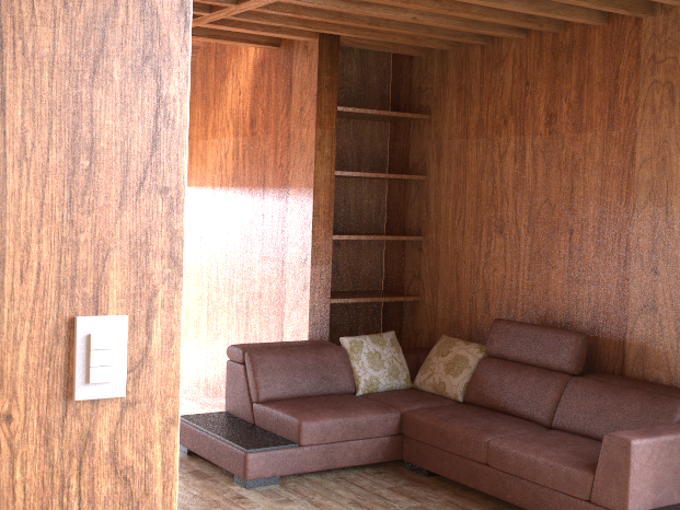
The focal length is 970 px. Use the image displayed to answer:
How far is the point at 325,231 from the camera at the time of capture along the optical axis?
5.69 metres

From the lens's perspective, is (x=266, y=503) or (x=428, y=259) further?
(x=428, y=259)

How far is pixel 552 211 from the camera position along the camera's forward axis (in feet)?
17.2

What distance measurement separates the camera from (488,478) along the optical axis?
177 inches

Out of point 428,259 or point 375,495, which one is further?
point 428,259

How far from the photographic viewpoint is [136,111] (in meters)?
1.46

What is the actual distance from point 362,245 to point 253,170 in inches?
34.2

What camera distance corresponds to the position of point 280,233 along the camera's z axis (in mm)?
5932

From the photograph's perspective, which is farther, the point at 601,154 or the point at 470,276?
the point at 470,276

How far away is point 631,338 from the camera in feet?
15.8

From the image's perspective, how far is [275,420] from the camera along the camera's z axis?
4.86 m

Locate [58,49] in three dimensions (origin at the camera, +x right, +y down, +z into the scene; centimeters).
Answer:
(-41, -30, 139)

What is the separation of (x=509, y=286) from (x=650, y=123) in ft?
4.10

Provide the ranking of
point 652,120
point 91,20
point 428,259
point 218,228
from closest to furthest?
point 91,20 → point 652,120 → point 428,259 → point 218,228

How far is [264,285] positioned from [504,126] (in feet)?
5.81

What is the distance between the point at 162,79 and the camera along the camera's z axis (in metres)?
1.48

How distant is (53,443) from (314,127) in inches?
170

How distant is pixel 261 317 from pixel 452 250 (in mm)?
1277

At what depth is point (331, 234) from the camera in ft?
18.7

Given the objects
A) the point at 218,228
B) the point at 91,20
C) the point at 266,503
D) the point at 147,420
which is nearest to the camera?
the point at 91,20

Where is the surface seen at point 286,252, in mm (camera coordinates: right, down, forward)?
(-326, -17, 5878)

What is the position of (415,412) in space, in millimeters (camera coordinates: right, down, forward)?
(382, 799, 4969)

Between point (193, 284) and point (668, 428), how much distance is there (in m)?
3.79
